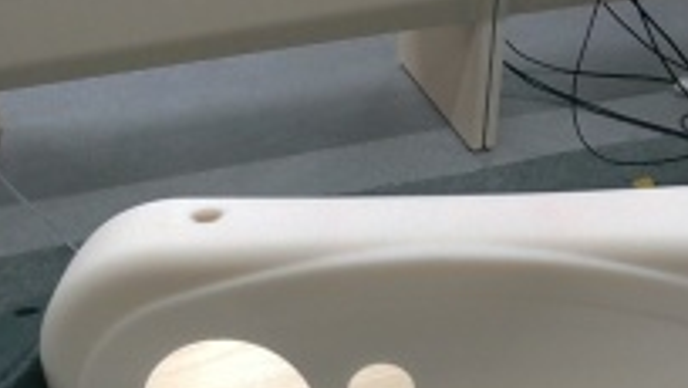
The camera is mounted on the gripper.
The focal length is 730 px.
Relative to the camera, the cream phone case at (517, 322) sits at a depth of 7 centimeters.
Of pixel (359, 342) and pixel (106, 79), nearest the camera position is pixel (359, 342).
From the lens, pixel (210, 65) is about 230 centimeters away.
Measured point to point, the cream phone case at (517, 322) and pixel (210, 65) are 230 centimeters apart.
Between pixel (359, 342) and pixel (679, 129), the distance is 191 centimeters.
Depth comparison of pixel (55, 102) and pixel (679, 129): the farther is pixel (55, 102).
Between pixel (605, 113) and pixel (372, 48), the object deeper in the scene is pixel (372, 48).
